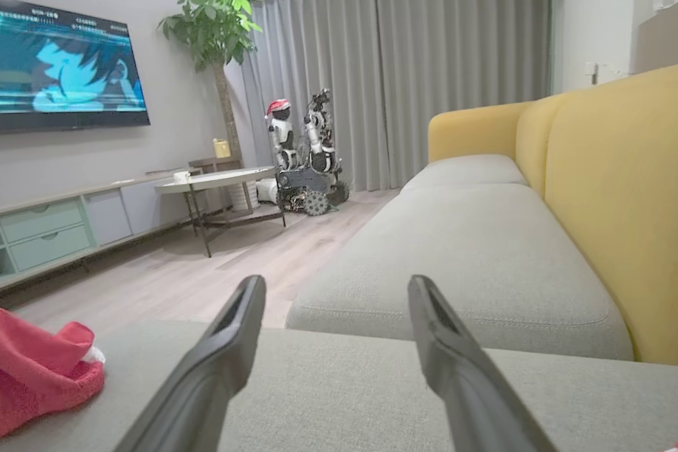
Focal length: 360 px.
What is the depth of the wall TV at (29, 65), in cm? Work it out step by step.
True span ≈ 72.5 cm
Endpoints: (26, 2), (34, 132)
Apparent span = √((34 - 26)² + (132 - 2)²) = 130 px
Distance from the camera = focal length × true span / apparent span = 360 × 72.5 / 130 = 200.8 cm
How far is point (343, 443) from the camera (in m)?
0.302
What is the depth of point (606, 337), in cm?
51.2
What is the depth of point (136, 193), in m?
2.317
